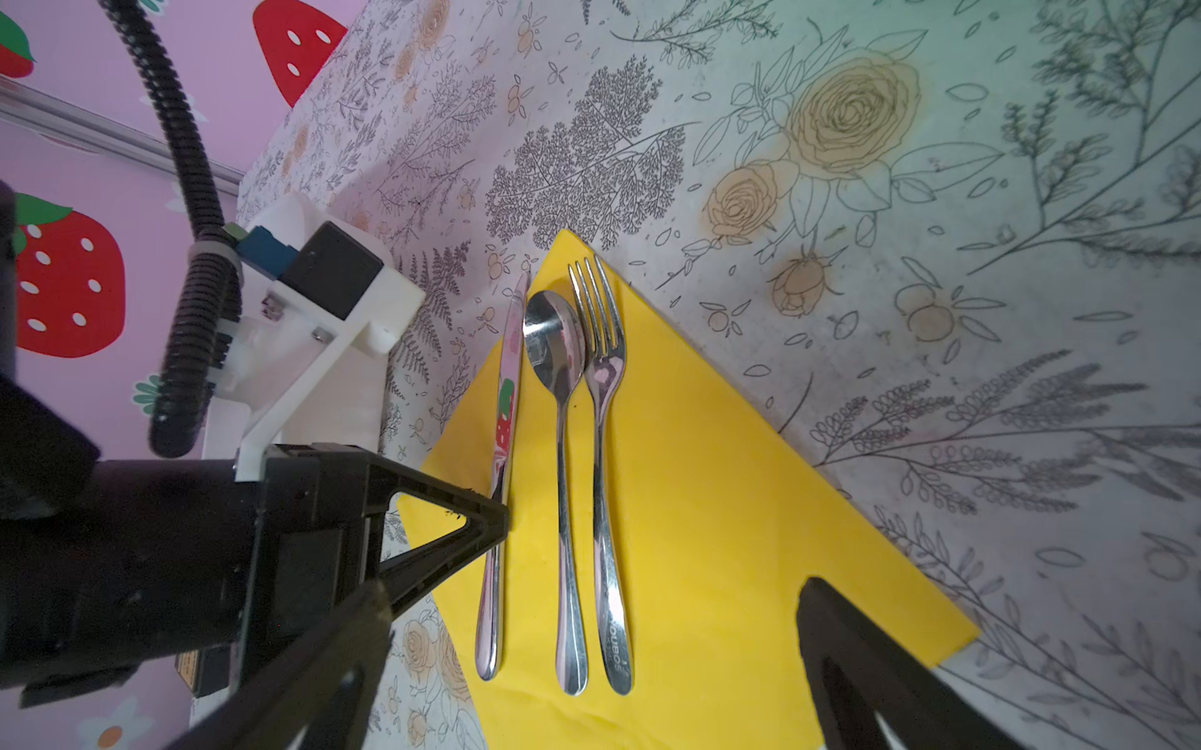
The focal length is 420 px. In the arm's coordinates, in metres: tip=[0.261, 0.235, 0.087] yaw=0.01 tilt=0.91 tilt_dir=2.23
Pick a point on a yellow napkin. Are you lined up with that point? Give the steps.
Yellow napkin: pixel (748, 507)
Going straight down, the gripper lands at: (713, 550)
Gap right in the picture ≈ 0.014 m
Gap up in the picture ≈ 0.015 m
Picture right, in the arm's axes = (cos(yaw), sin(yaw)) = (cos(0.01), sin(0.01)) = (1.000, 0.010)
Picture up, in the arm's axes = (-sin(yaw), cos(yaw)) = (-0.010, 1.000)
Move = gap right × picture right + gap up × picture up = 0.014 × (1.000, 0.010) + 0.015 × (-0.010, 1.000) = (0.014, 0.015) m
Goal = tip + move = (0.261, 0.235) + (0.014, 0.015) = (0.275, 0.250) m
Length of the move = √(0.014² + 0.015²) = 0.021 m
Lined up (within 0.02 m)? 0.021 ≥ 0.02, so no
